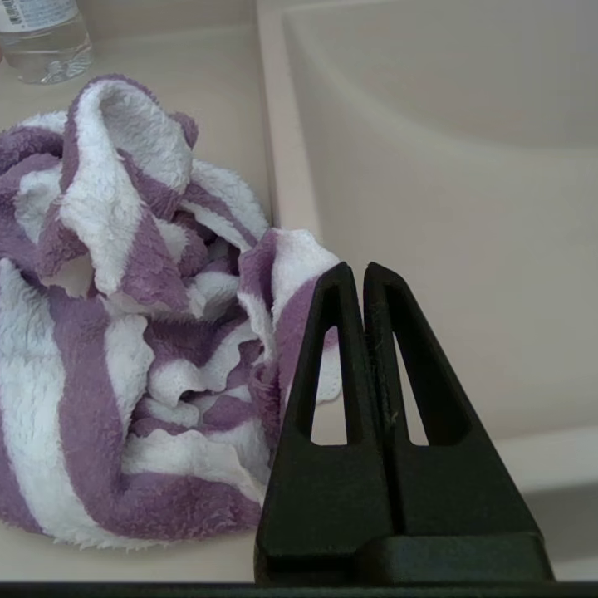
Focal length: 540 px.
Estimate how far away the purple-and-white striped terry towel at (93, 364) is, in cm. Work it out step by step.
True span ~ 14.4 cm
Opposite edges: (43, 532), (170, 114)
Span in the image = sqrt((170 - 43)**2 + (532 - 114)**2) = 437 px
Distance = focal length * true span / span in the image = 540 * 14.4 / 437 = 17.8 cm
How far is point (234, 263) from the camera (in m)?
0.219
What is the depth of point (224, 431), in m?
0.179
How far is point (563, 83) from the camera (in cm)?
38.6
